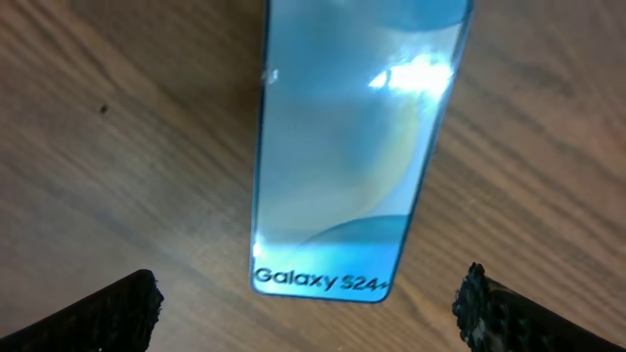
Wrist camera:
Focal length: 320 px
What's the depth of the surface at (63, 114) in this frame? Reply in plain English.
I'd estimate 13.6 centimeters.
Estimate the camera's range to the surface at (482, 93). Reply in plain English.
It's 13.7 centimeters away.
Say how far the surface at (507, 61) is from the surface at (55, 153). Reply in plain English.
I'd say 20.2 centimeters.
Depth to the surface at (540, 110), please. Reply in plain English.
Maybe 14.1 centimeters.
